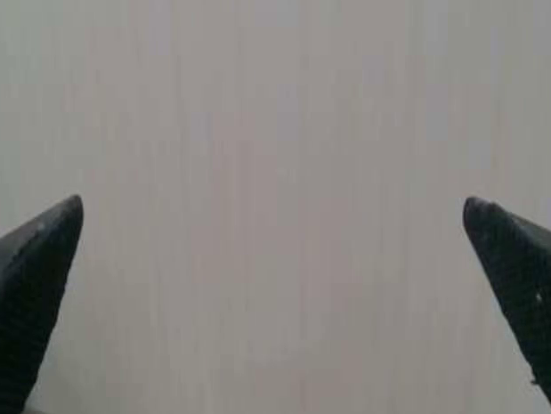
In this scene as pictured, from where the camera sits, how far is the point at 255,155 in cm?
58.0

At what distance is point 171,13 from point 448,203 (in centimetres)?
38.2

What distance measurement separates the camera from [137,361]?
30.72 inches

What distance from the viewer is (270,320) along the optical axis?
2.159 ft

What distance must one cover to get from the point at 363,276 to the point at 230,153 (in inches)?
8.48

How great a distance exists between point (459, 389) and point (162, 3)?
1.779 feet

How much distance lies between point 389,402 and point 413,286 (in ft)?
0.49

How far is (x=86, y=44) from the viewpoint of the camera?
60.7 centimetres

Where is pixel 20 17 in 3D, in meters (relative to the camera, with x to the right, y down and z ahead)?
(-0.386, -0.216, 0.628)

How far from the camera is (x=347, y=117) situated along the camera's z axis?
1.731 feet

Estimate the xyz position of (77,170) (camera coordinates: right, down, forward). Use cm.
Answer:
(-32.2, -4.4, 68.5)

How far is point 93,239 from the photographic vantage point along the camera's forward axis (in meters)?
0.72

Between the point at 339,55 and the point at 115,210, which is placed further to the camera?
the point at 115,210

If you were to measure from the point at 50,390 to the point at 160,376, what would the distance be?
301mm

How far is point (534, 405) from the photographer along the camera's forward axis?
57.2 cm

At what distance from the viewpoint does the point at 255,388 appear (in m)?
0.71

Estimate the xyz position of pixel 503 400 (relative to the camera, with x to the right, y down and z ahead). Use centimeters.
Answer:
(28.9, 18.5, 58.2)

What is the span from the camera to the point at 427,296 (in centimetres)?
56.8

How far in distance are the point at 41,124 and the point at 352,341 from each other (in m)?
0.55

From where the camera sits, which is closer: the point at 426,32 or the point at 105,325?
the point at 426,32
